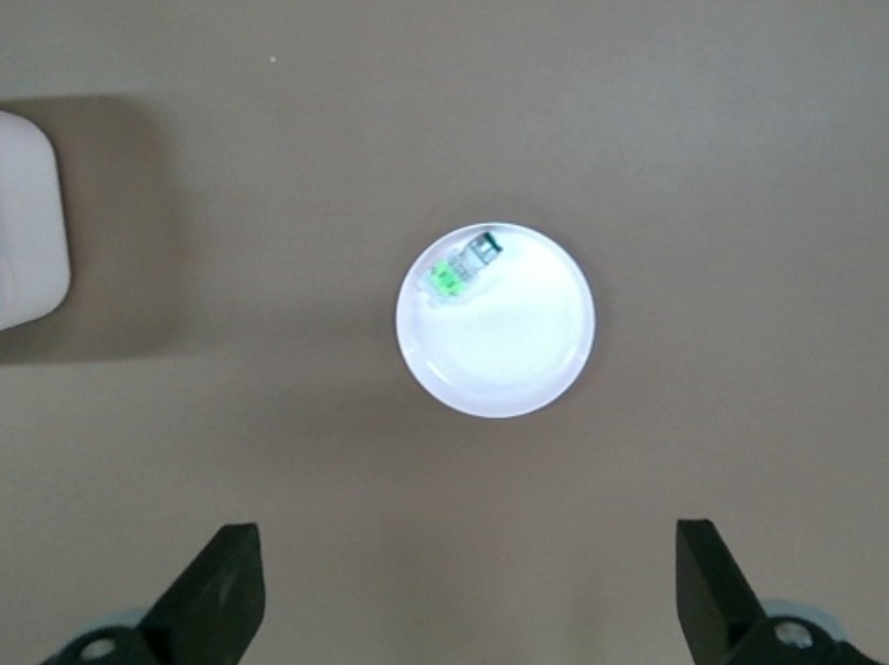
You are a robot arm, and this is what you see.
Moving the pink plate at [528, 366] toward the small green-and-silver switch: up or down, as seen in the picture?

up

Is the pink plate at [528, 366] wider than what fits between fingers that open to 40 cm? (Y/N)

N

